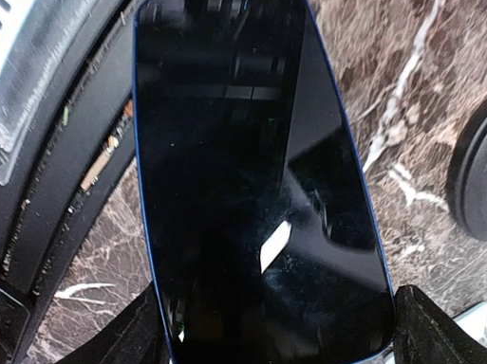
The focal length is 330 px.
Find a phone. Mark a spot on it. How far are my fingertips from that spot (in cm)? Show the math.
Where the fingertips would meet: pixel (281, 305), depth ≈ 9.4 cm
Phone: pixel (269, 265), depth ≈ 8.6 cm
Forward = object depth - fingertip depth = 8.6 - 9.4 = -0.8 cm
Right of the fingertips ≈ -0.3 cm
Down from the fingertips ≈ -1.7 cm
Straight-line distance = √(forward² + right² + down²) = √((-0.8)² + (-0.3)² + (-1.7)²) = 1.9 cm
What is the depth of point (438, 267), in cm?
20.5
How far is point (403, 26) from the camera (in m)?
0.145
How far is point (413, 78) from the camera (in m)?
0.154
